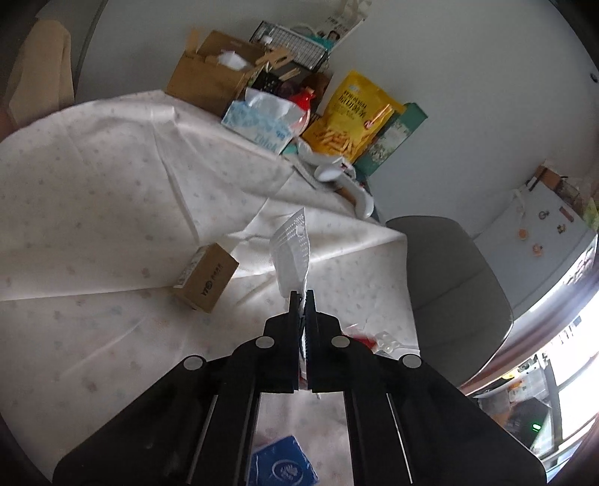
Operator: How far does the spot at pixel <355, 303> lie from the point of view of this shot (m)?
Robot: It's about 0.29m away.
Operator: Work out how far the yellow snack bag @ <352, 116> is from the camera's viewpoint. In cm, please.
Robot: I'd say 61cm.
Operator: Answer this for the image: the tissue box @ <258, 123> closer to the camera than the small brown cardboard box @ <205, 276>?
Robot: No.
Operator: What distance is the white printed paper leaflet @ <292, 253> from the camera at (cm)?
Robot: About 13cm.
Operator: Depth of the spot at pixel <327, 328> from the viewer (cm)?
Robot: 9cm from the camera.
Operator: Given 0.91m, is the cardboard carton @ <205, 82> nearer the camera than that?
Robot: Yes.
